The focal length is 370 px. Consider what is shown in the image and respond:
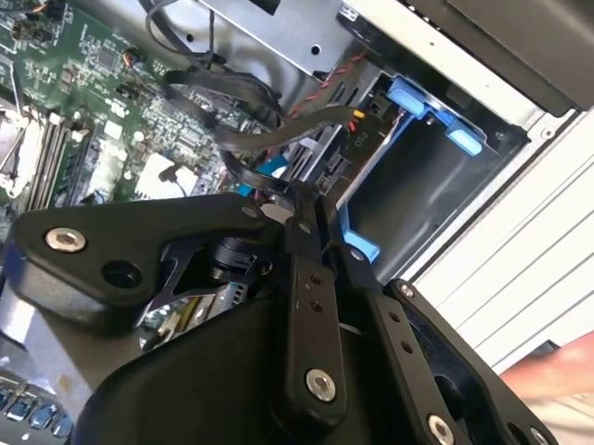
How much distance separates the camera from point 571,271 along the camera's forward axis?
0.365 m

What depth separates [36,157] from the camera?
0.325 metres

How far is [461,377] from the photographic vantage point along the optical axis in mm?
92

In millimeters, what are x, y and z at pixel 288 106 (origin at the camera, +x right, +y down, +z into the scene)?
(-6, -96, 306)

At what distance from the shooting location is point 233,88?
0.283 m

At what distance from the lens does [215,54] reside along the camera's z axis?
28.7 cm

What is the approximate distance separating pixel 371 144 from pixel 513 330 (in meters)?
0.350

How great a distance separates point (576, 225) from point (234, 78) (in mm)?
336

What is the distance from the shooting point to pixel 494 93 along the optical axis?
0.143 meters

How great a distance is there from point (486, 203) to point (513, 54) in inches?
2.49

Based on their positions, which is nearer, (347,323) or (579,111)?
(347,323)

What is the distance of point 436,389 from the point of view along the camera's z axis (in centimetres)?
7.6

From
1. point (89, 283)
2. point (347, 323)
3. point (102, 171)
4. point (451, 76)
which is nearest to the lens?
point (89, 283)

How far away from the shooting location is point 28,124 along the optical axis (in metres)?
0.319

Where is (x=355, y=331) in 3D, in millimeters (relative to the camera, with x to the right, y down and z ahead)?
(15, 29, 95)

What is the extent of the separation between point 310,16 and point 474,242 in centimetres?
26.9

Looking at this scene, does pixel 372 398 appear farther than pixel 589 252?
No

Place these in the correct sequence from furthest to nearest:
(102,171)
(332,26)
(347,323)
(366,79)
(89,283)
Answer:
(102,171) → (332,26) → (366,79) → (347,323) → (89,283)

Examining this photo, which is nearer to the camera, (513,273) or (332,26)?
(332,26)

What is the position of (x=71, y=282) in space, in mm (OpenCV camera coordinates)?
(-40, 11, 65)

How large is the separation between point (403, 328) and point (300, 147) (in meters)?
0.159

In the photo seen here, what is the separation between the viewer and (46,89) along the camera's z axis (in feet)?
1.008

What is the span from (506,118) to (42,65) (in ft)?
1.121
